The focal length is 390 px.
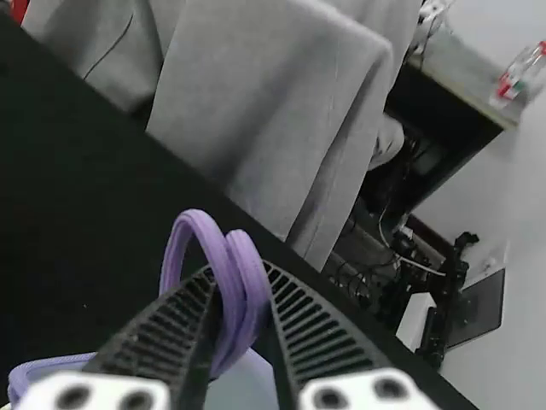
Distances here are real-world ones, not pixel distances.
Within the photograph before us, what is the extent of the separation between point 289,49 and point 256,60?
0.049 metres

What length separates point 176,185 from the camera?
505 mm

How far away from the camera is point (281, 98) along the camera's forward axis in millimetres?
565

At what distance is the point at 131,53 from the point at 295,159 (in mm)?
311

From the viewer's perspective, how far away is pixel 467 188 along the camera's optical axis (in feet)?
5.122

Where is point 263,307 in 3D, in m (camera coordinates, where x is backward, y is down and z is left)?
(-0.108, 0.030, 0.002)

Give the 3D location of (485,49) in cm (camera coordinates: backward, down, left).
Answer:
(-147.7, -57.6, -82.6)

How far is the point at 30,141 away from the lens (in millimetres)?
463

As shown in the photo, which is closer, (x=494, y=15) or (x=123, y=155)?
(x=123, y=155)

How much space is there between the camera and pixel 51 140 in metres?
0.476

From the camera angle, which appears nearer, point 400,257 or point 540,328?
point 540,328

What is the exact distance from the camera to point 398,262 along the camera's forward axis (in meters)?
1.573

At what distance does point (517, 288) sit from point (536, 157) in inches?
19.87

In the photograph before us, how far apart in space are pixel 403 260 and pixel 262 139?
1.170m

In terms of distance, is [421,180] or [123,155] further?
[421,180]

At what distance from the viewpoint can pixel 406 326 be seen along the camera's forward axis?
1.225 m

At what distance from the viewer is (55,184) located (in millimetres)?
441

